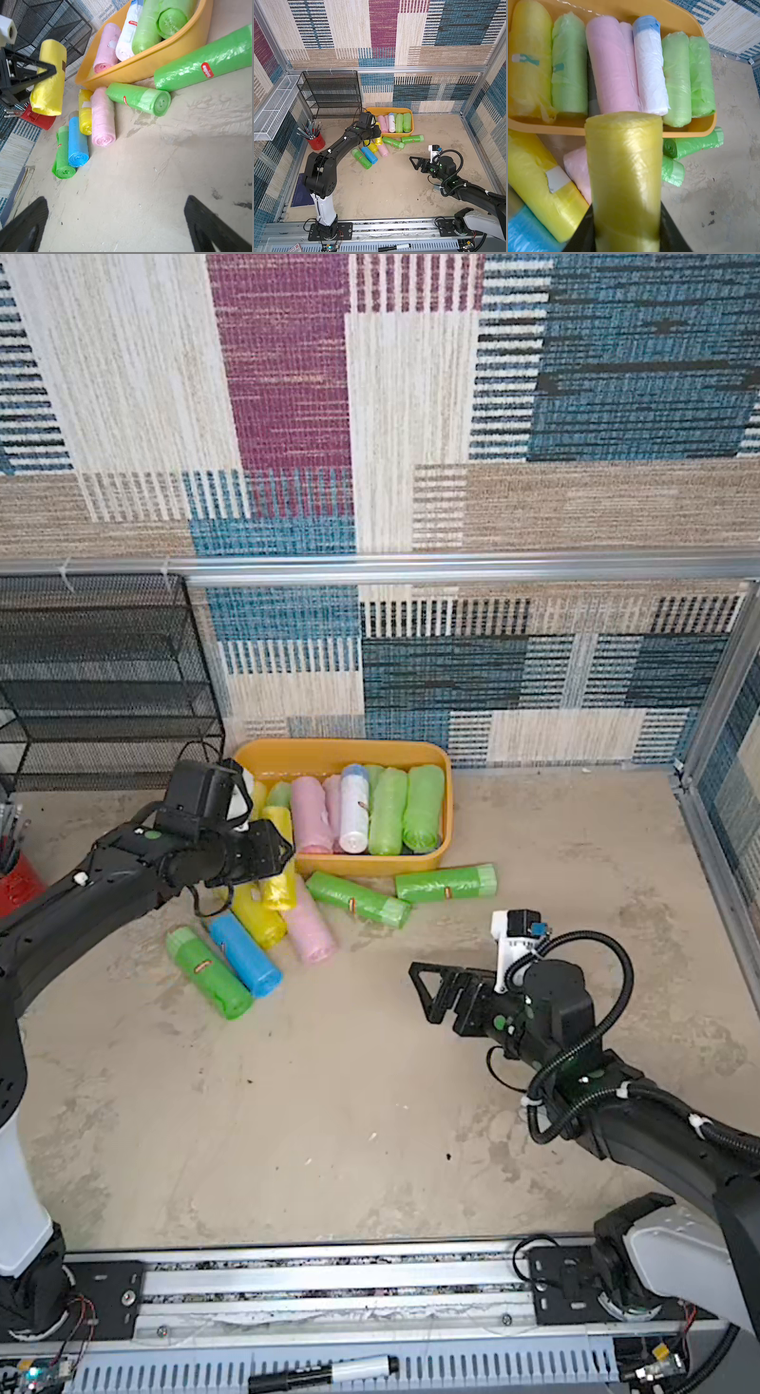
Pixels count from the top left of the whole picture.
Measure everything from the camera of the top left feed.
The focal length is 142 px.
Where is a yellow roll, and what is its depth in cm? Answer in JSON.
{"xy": [48, 87], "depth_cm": 25.9}
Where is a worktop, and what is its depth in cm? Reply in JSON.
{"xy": [156, 163], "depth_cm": 22.0}
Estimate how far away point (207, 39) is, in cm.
24.9
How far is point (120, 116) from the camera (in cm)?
33.5
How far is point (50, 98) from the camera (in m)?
0.258
